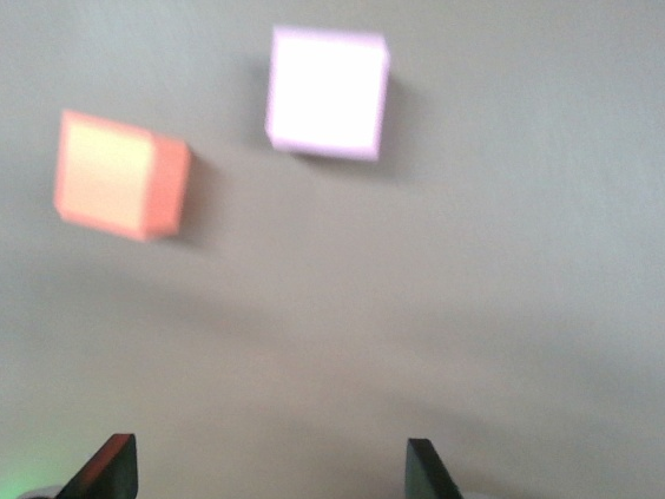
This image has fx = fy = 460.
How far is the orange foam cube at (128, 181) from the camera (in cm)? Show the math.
Actual size ≈ 8.6 cm
Edge pixels: (57, 164), (185, 195)
Apparent size = √((185 − 57)² + (195 − 164)²) = 132 px
Distance = focal length × actual size / apparent size = 460 × 8.6 / 132 = 30.0 cm
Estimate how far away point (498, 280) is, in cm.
33.1
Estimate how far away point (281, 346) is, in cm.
36.3
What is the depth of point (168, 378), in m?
0.381
